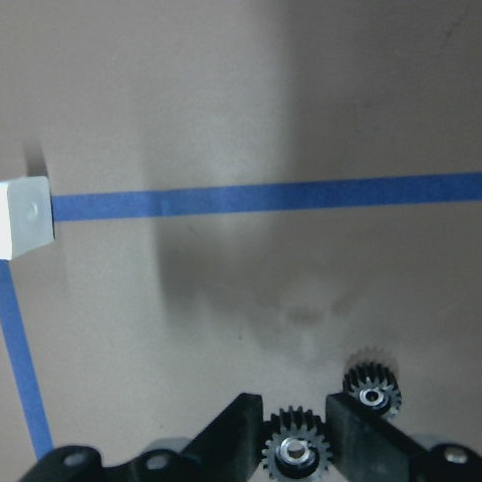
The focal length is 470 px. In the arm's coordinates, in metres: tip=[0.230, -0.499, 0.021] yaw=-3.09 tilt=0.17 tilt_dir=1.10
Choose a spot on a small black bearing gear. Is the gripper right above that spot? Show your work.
Small black bearing gear: at (298, 453)
Where the gripper would land: (291, 409)
Error right in the picture ≈ 0.002 m
Error up in the picture ≈ -0.002 m
Picture right, in the arm's axes = (cos(yaw), sin(yaw)) = (cos(-3.09), sin(-3.09)) = (-0.999, -0.052)
Picture up, in the arm's axes = (-sin(yaw), cos(yaw)) = (0.052, -0.999)
Move = error right × picture right + error up × picture up = 0.002 × (-0.999, -0.052) + (-0.002) × (0.052, -0.999) = (-0.002, 0.002) m
Goal = tip + move = (0.230, -0.499) + (-0.002, 0.002) = (0.228, -0.497) m
Length of the move = √((-0.002)² + 0.002²) = 0.003 m
Lined up (within 0.02 m)? 0.003 < 0.02, so yes
